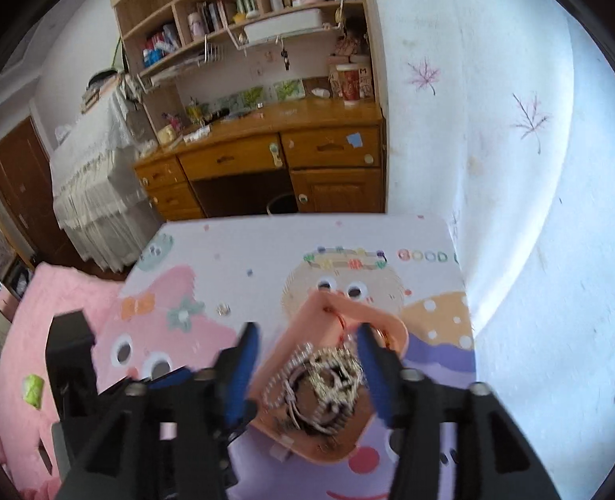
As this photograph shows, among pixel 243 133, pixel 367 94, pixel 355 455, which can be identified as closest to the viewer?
pixel 355 455

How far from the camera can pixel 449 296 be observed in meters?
0.297

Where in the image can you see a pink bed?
(25, 349)

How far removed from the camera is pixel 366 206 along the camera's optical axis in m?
0.917

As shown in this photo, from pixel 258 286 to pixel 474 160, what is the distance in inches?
13.75

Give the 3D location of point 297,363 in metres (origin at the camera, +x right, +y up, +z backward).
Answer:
(-0.011, -0.131, -0.260)

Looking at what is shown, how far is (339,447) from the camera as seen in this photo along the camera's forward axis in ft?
0.601

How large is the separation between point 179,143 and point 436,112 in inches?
40.86

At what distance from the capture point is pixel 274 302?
0.348 m

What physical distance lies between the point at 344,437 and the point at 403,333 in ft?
0.428

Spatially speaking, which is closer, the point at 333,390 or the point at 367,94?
the point at 333,390

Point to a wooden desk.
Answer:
(267, 158)

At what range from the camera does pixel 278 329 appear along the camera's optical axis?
0.315m

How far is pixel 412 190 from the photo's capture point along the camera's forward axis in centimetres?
45.0

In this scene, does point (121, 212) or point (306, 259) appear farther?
point (121, 212)

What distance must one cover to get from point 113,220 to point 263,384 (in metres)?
1.553

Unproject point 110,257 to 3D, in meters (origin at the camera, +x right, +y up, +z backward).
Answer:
(-1.499, -0.032, -1.396)

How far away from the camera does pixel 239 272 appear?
40.2 centimetres

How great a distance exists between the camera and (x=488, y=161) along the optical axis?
0.633 ft
